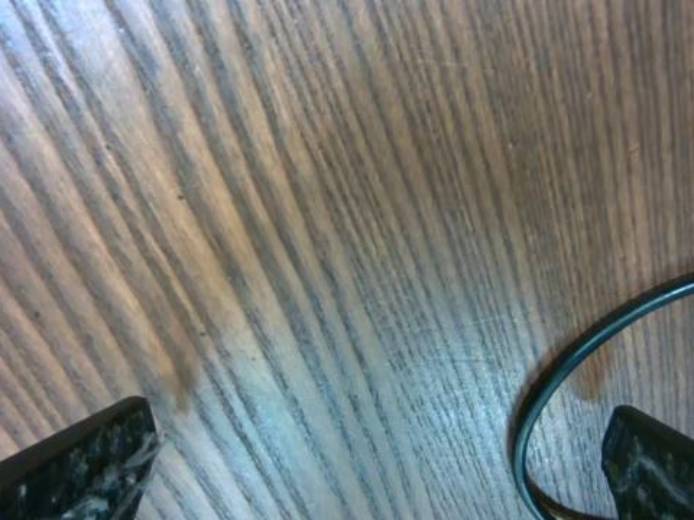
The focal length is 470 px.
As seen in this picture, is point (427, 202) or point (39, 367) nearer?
point (427, 202)

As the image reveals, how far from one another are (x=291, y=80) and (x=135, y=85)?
2.5 centimetres

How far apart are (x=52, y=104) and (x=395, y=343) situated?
7.3cm

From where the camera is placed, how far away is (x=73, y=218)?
8.8 centimetres

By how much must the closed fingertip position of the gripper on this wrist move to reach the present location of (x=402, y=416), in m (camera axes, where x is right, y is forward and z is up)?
(0.006, 0.009, -0.001)

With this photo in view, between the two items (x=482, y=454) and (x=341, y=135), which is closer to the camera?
(x=341, y=135)

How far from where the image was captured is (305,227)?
0.085 meters

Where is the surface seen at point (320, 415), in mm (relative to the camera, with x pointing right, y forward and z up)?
(-6, 106, -35)

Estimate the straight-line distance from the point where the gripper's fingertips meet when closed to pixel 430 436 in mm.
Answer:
18

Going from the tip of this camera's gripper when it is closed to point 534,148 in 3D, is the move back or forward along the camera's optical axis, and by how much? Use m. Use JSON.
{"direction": "back", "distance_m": 0.019}

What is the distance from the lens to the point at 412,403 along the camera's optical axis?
0.335 ft

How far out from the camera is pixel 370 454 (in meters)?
0.110

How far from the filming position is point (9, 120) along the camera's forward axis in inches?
3.19

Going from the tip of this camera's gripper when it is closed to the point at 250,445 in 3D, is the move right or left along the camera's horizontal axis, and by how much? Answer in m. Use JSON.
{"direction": "left", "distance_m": 0.029}

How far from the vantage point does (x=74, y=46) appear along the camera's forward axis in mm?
75

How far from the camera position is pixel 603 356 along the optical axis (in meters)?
0.093

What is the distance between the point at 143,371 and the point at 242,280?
0.033m

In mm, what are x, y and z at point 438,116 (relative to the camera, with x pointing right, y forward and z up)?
(15, 75, 23)

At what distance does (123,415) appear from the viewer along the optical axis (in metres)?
0.088

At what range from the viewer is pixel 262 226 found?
0.086 meters

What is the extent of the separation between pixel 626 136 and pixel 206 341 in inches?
3.44

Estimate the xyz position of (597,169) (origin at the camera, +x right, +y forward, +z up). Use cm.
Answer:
(4.3, 7.7, 1.5)

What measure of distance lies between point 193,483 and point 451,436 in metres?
0.065

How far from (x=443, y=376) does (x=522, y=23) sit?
0.068m
